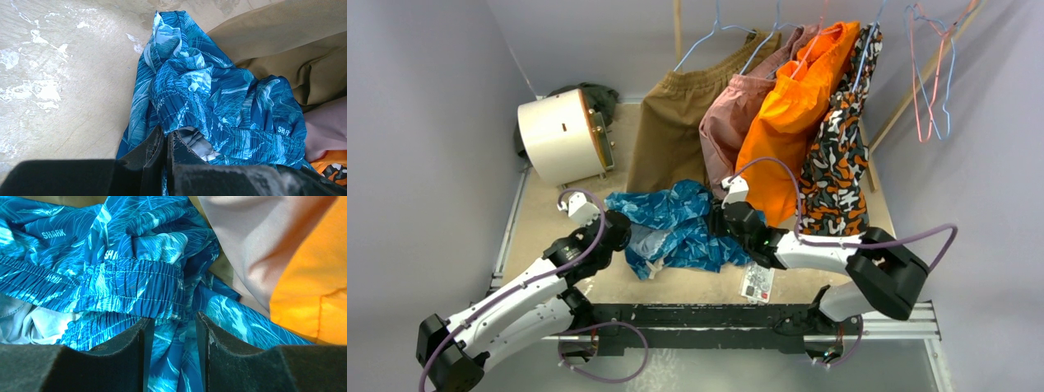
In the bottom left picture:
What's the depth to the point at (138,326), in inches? 4.2
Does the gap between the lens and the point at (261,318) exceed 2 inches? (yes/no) Yes
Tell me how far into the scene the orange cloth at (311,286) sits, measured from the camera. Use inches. 3.6
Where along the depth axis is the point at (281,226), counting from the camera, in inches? 3.5
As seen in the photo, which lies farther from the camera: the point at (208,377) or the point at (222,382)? point at (208,377)
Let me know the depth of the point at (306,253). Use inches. 3.0
